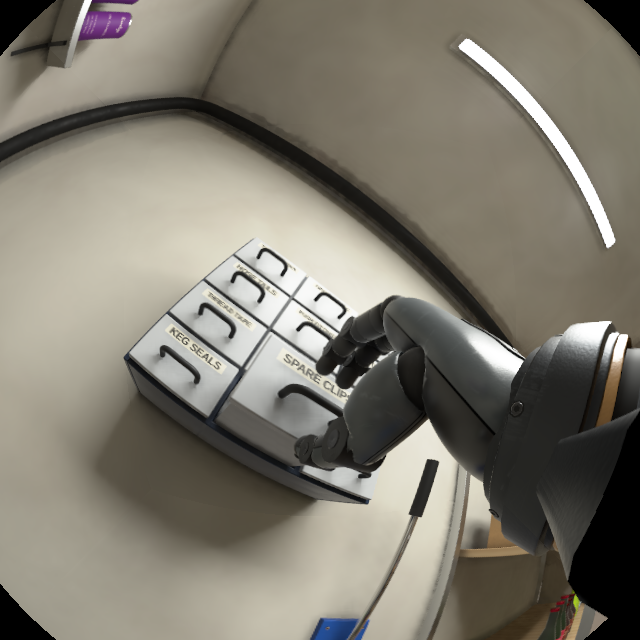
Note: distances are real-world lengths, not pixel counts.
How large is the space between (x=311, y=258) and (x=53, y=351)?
2.255 ft

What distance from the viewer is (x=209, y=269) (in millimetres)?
517

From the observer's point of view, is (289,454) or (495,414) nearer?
(495,414)

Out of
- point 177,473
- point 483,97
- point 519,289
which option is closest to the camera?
point 177,473

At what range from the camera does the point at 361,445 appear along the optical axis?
0.291 feet

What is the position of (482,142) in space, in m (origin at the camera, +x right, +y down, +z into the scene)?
(0.693, -0.757, 0.715)

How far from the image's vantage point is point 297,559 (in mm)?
289

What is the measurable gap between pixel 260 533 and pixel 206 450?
167 mm

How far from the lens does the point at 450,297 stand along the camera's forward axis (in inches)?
48.25

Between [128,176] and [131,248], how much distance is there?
328 millimetres

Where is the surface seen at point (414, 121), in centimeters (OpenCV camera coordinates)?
(40.2, -84.4, 77.3)

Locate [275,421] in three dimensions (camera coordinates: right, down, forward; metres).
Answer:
(-0.033, 0.076, 0.176)

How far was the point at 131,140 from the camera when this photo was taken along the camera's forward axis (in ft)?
1.92

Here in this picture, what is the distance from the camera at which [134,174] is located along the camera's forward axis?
523mm

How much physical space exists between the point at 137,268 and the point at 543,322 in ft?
6.16

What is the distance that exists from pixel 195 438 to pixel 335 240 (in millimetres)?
756

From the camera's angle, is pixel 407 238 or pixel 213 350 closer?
pixel 213 350

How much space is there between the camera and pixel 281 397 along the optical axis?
0.612ft

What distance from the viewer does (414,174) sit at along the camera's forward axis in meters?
0.94

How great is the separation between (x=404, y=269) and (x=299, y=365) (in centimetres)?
97.0

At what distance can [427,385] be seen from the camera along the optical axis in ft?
0.23

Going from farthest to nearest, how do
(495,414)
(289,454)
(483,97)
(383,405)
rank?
(483,97)
(289,454)
(383,405)
(495,414)
